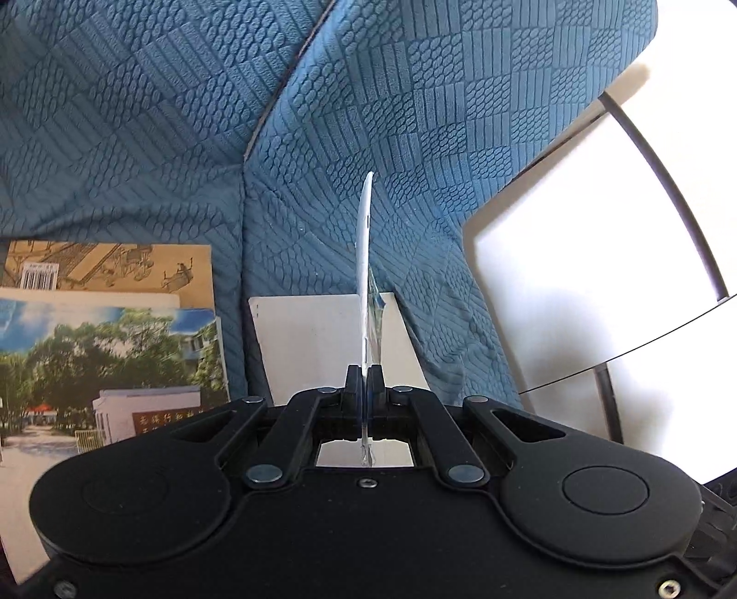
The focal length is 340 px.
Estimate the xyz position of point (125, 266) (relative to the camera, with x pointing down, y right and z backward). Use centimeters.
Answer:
(-2.0, -18.8, -22.6)

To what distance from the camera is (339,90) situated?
0.955 ft

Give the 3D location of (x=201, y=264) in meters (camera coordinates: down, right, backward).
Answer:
(-0.022, -0.136, -0.266)

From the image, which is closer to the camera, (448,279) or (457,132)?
(457,132)

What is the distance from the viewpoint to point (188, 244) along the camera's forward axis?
0.267m

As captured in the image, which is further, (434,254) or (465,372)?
(434,254)

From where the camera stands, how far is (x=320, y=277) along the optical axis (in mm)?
346

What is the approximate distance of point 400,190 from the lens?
454 millimetres

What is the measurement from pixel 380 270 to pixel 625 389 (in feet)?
1.395

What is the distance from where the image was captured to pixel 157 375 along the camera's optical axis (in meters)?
0.181

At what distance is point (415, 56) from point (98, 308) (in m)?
0.340

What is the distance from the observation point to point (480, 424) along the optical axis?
82mm

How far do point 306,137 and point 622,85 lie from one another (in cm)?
55.2

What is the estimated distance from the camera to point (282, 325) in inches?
11.60

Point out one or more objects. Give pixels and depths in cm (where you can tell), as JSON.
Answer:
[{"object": "white book", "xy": [313, 341], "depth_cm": 30.3}, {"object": "blue textured sofa", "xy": [184, 138], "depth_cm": 29.2}, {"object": "thin photo-covered notebook", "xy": [366, 277]}]

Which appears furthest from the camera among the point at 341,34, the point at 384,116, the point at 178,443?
the point at 384,116

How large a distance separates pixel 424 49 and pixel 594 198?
379mm

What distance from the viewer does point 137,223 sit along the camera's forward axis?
0.245 meters
